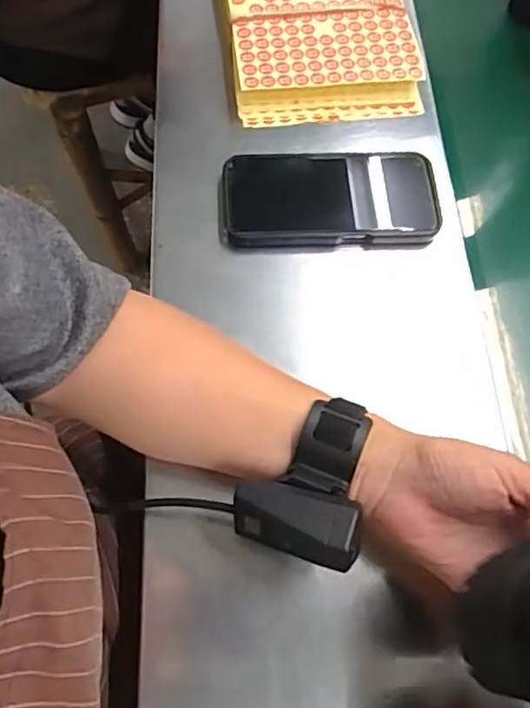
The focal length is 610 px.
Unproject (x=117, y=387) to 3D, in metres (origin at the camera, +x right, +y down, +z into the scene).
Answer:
(-0.087, 0.020, 0.357)

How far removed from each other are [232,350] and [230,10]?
342 millimetres

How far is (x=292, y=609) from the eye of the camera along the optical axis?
2.530 feet

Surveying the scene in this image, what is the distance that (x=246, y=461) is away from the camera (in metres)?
0.363

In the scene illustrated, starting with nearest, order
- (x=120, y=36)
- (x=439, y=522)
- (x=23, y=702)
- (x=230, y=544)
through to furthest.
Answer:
(x=23, y=702)
(x=439, y=522)
(x=230, y=544)
(x=120, y=36)

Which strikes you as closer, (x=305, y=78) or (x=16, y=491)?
(x=16, y=491)

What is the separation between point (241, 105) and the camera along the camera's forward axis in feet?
1.664

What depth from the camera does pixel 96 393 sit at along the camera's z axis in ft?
1.185

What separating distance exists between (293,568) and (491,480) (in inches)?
6.36

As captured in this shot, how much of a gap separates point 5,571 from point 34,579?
0.53 inches

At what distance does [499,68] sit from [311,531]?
1.913 feet

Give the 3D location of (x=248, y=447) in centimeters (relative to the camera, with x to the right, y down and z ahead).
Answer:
(-1.0, 5.5, 35.9)

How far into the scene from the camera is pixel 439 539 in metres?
0.338

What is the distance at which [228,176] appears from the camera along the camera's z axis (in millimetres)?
478

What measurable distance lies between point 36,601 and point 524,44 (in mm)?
675

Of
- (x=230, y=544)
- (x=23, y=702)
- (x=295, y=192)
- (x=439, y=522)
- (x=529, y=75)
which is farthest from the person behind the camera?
(x=529, y=75)

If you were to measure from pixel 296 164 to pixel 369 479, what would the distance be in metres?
0.263

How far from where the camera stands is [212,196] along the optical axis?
487 mm

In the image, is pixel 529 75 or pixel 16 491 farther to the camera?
pixel 529 75

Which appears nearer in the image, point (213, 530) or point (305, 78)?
point (213, 530)

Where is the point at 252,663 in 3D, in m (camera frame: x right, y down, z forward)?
(-0.016, 0.370, 0.746)

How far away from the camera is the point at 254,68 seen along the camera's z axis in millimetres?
503

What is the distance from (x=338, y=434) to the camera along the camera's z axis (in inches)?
13.59
